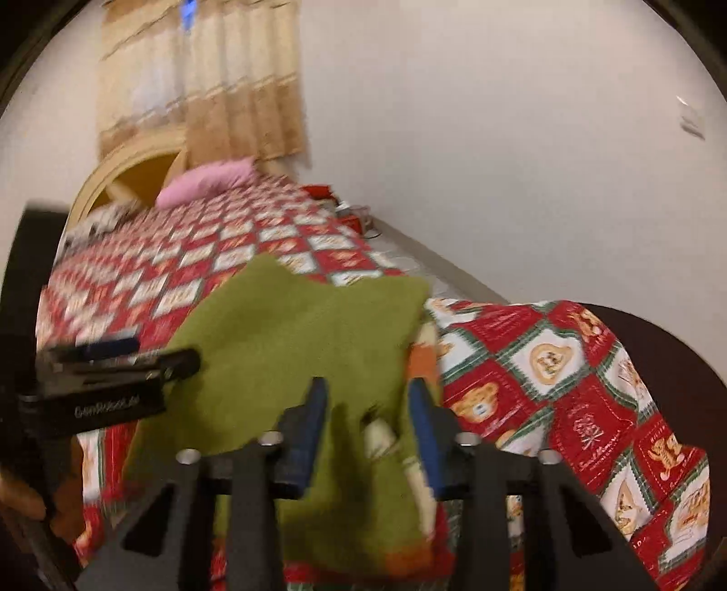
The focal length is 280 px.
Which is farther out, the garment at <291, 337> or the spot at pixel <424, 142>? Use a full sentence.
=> Looking at the garment at <291, 337> and the spot at pixel <424, 142>, the one further back is the spot at pixel <424, 142>.
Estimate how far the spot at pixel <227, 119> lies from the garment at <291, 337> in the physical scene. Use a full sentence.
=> Measured point to point, the garment at <291, 337> and the spot at pixel <227, 119> are 182.4 centimetres apart.
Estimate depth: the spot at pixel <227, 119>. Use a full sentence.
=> The scene depth at the spot at pixel <227, 119> is 128.1 centimetres.
